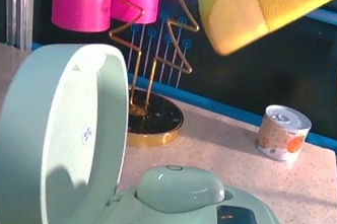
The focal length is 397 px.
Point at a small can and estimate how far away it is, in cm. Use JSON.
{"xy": [282, 131], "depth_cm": 60.8}
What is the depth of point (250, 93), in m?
0.769
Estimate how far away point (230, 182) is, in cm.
55.6
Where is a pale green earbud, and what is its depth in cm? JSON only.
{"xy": [179, 187], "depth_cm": 9.1}
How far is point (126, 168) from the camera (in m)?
0.534
